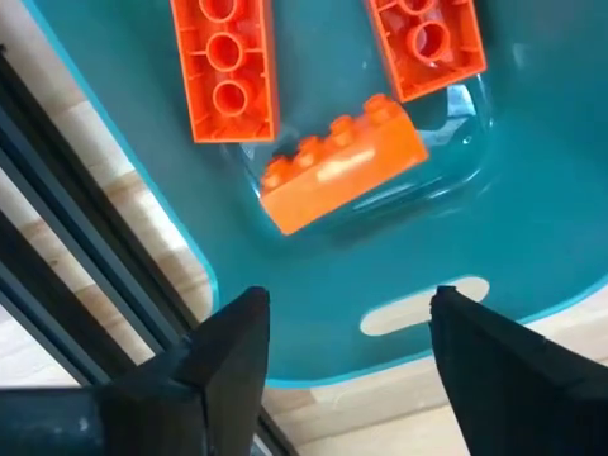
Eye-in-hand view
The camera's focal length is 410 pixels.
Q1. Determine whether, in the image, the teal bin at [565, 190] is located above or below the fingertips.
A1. above

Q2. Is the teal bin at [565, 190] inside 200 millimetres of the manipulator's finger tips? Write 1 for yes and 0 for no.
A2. 1

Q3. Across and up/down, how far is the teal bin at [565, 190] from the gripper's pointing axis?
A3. right by 73 millimetres / up by 22 millimetres

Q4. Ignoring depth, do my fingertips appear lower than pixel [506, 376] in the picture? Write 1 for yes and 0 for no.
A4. 0

